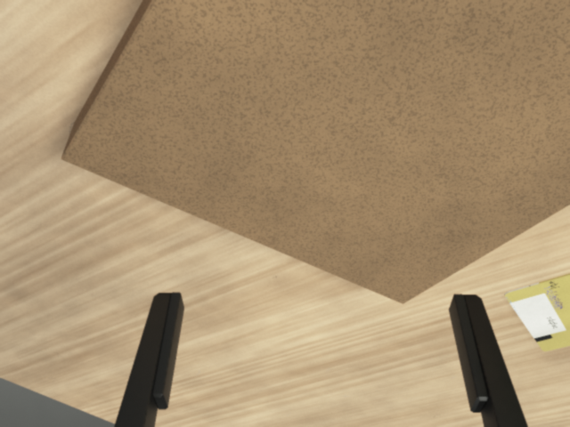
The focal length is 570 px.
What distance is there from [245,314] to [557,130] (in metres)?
0.21

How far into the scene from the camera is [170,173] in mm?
219

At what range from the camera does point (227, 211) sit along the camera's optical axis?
0.776 feet

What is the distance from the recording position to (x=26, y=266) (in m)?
0.31

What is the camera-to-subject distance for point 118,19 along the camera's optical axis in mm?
194

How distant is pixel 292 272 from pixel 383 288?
0.05 meters

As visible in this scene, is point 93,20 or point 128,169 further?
point 128,169

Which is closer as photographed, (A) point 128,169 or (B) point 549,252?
(A) point 128,169

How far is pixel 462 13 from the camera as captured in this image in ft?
0.55

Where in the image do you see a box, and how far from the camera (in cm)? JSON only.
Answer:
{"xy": [343, 126], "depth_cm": 20.1}

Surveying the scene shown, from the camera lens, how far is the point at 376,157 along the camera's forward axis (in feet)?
0.70

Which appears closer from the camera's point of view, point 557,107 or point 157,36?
point 157,36

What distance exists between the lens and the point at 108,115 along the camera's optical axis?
7.77 inches

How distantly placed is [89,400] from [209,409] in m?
0.10

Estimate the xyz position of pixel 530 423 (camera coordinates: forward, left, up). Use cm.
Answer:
(48.2, -20.7, -17.8)

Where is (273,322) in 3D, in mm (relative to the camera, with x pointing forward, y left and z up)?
(353, 7, -67)

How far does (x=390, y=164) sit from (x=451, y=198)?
1.32 inches

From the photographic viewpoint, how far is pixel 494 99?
191 millimetres
